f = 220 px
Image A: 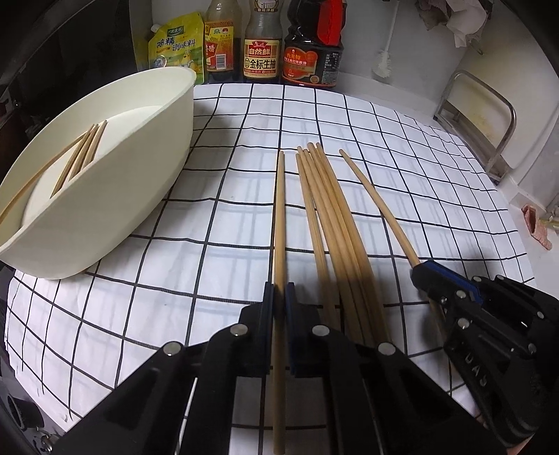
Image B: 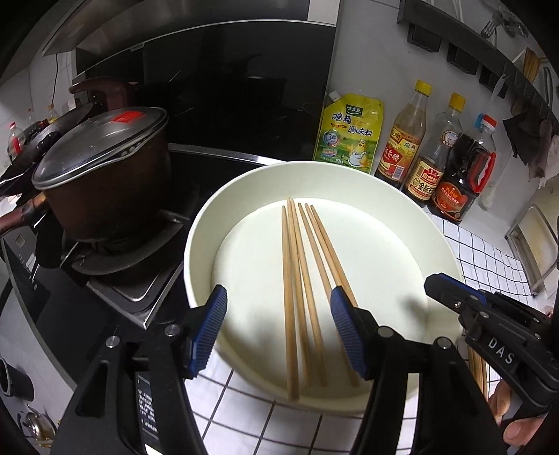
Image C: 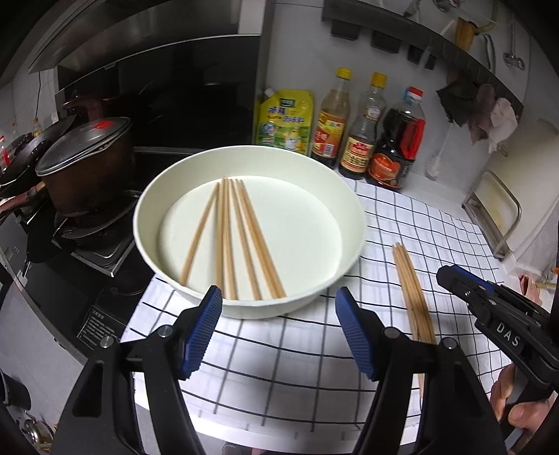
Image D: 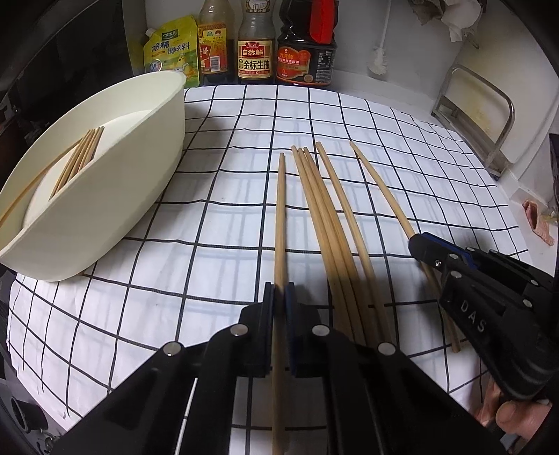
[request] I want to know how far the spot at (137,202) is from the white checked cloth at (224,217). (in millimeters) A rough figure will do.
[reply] approximately 69 mm
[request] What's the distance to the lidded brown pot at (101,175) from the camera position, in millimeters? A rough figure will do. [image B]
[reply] approximately 135 mm
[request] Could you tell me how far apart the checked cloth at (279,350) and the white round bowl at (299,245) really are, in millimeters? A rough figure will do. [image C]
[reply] approximately 140 mm
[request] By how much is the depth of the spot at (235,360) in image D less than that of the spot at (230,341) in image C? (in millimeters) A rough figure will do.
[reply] 145 mm
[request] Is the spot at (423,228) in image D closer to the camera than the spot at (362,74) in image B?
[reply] yes
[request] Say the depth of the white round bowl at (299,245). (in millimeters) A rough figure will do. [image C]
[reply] approximately 288 mm
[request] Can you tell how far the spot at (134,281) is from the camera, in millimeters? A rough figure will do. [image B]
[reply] approximately 213 mm
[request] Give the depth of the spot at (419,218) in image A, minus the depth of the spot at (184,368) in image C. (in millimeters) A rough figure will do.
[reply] 117 mm
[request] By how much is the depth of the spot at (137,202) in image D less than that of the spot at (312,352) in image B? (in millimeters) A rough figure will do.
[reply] 39 mm
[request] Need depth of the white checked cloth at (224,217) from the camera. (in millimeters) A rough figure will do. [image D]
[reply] approximately 161 mm
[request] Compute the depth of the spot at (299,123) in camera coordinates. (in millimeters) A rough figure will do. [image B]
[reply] approximately 359 mm
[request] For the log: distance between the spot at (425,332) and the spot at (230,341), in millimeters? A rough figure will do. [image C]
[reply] approximately 259 mm
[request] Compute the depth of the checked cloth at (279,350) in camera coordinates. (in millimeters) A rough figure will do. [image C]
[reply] approximately 207 mm
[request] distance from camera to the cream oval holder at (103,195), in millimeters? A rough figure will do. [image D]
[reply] approximately 96 mm
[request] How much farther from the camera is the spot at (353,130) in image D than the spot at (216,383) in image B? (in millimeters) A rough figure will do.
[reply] 90 mm
